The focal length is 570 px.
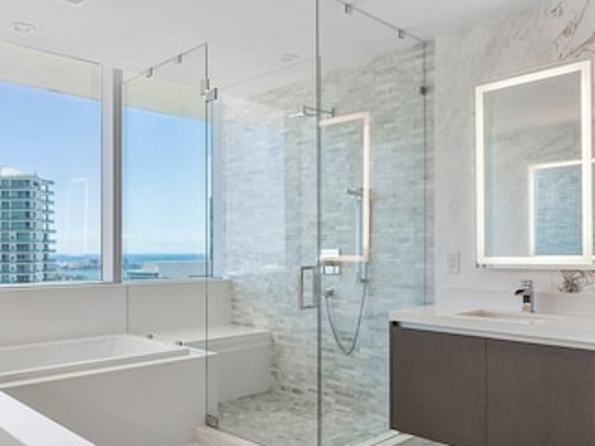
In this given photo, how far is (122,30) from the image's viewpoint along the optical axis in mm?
3367

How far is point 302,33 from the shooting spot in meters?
3.49

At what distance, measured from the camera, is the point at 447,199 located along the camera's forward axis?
3667 mm

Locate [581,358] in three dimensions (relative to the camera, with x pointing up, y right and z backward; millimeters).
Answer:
(-579, 1174, -2547)

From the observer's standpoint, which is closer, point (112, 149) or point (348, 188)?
point (348, 188)

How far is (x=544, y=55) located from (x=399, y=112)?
0.81 m

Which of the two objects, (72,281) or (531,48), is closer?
(531,48)

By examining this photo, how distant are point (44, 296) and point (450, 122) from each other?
2.86 m

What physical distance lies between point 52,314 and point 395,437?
2362 mm

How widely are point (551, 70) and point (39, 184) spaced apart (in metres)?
3.23

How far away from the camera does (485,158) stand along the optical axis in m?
3.46

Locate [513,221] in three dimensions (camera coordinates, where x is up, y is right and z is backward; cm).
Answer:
(0, 116, -333)

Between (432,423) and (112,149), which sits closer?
(432,423)

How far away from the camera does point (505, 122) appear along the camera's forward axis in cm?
340

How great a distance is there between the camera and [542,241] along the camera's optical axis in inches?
126

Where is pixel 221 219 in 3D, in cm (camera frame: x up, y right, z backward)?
(2, -52, -377)

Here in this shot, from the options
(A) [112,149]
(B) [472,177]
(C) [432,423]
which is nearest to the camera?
(C) [432,423]

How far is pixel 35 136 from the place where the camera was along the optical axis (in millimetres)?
3870

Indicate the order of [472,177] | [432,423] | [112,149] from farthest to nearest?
[112,149], [472,177], [432,423]

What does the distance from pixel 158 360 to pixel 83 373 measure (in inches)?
19.5

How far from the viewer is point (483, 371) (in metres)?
2.83

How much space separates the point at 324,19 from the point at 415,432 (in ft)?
7.46

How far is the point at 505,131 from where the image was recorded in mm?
3392
